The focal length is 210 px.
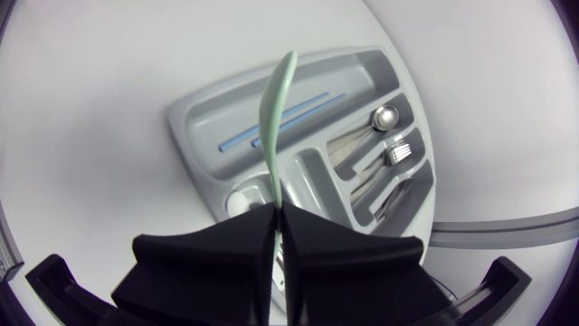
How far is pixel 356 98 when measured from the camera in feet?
1.052

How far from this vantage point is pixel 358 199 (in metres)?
0.280

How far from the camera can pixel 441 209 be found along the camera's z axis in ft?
1.965

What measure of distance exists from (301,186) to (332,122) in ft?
0.262

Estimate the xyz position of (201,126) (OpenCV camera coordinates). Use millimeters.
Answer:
(-82, -27, 200)

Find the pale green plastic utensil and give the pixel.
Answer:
(274, 118)

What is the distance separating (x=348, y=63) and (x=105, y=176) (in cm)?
36.6

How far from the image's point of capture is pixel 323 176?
0.218 metres

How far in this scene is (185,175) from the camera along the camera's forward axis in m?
0.187

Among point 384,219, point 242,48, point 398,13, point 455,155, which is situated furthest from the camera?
point 455,155

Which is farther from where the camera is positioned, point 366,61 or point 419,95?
point 419,95

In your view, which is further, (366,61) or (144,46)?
(366,61)

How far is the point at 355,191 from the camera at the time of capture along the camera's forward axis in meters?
0.279

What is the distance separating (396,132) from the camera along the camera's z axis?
0.984ft

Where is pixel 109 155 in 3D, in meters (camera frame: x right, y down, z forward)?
(-0.171, 0.003, 0.151)

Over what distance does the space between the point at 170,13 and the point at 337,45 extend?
28.2 cm

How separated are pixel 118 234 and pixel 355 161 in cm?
29.9

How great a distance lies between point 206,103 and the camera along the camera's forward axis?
181mm
